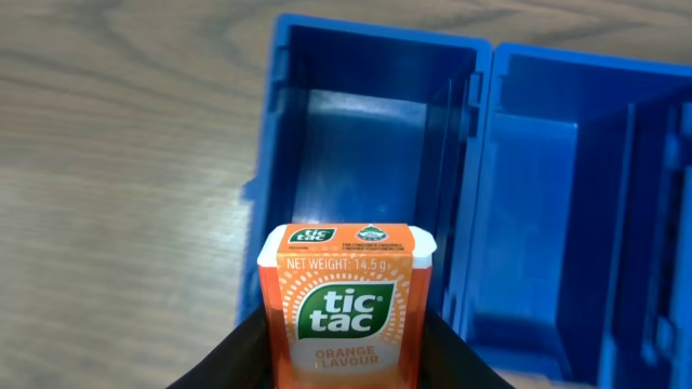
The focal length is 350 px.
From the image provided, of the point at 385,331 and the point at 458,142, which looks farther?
the point at 458,142

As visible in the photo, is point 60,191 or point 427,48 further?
point 60,191

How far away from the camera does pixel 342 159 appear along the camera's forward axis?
0.236 meters

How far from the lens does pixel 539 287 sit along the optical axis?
0.232m

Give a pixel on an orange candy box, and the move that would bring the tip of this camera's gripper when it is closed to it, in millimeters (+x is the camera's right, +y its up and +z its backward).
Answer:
(348,303), offset (2, 14, 26)

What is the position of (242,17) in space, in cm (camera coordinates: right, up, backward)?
(-6.7, 12.4, -24.3)

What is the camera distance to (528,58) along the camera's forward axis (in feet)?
0.525

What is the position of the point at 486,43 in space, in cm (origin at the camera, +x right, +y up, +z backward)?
(6.7, 6.9, -15.7)

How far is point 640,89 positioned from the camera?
17.3 centimetres

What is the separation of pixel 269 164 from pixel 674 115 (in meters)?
0.189

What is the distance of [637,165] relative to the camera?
0.589 feet

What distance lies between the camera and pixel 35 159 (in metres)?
0.242

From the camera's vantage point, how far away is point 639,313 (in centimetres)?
16.9

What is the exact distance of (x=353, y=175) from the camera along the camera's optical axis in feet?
0.774

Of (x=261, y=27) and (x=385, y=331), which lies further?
(x=261, y=27)

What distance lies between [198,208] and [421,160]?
0.508ft

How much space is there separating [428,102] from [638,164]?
11.8cm

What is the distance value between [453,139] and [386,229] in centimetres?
11.5
